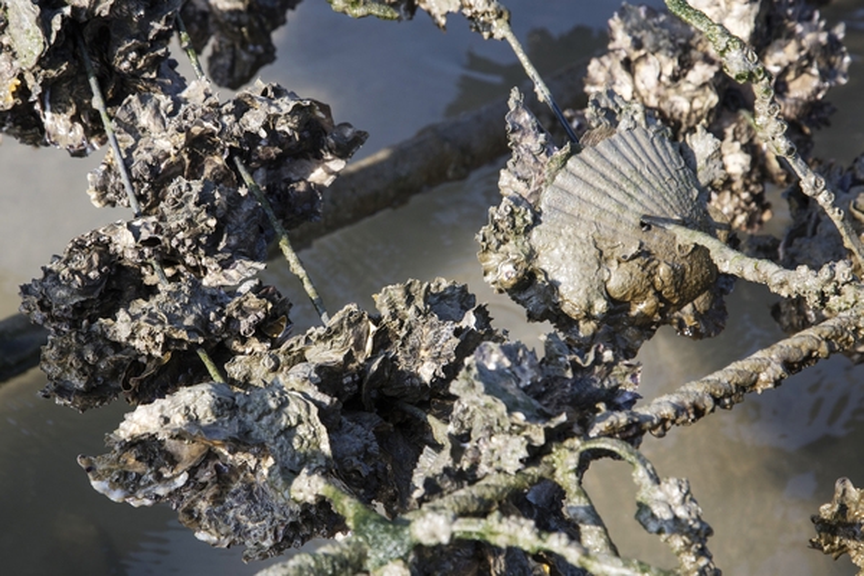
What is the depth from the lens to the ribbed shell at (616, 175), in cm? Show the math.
Edge pixels: (541, 204), (699, 189)
Real size across the view ≈ 5.4 cm
Size in pixels = √((699 - 541)² + (204 - 189)²) = 159 px
Focal length ≈ 7240 px
Distance = focal length × real size / size in pixels = 7240 × 5.4 / 159 = 245.9 cm
